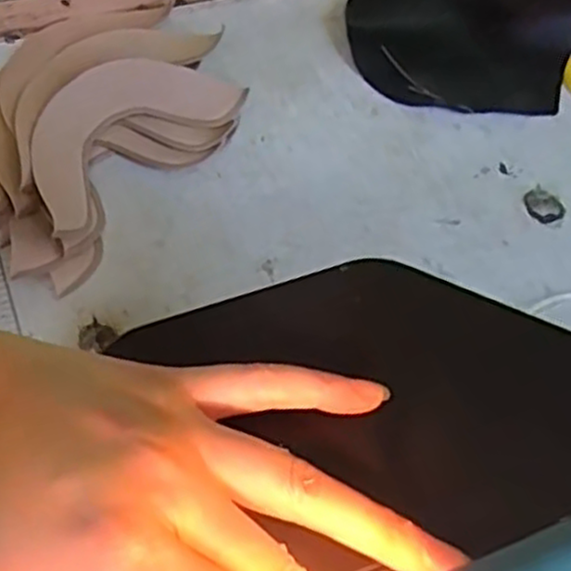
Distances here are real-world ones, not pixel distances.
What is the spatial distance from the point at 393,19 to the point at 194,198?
0.869ft

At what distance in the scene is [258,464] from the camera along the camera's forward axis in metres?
0.222

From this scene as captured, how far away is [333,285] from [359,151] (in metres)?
0.296

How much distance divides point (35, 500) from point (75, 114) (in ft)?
1.186

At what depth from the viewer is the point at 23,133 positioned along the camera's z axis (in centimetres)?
47.7

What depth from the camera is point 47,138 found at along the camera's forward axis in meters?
0.473

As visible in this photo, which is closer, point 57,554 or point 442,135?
point 57,554

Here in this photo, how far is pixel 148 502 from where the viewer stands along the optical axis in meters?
0.192

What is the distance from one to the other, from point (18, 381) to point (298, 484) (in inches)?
3.34

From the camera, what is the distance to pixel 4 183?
456mm

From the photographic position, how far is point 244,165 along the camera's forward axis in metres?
0.529

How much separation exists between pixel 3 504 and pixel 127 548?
0.033 meters

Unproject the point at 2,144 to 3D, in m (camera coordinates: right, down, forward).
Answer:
(-0.193, -0.096, 0.474)

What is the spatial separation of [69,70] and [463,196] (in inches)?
11.78

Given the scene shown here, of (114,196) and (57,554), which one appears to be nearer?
(57,554)

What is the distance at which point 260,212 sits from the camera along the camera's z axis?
0.518m

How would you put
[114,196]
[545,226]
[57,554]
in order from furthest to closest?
[545,226], [114,196], [57,554]

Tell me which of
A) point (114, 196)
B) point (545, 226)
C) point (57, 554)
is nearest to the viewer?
point (57, 554)

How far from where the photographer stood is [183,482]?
8.05 inches

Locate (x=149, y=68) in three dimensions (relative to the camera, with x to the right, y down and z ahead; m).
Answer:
(-0.099, -0.160, 0.523)

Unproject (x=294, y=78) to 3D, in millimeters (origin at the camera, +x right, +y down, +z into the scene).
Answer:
(6, -164, 579)

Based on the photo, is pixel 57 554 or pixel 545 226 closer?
pixel 57 554

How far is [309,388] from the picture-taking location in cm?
24.7
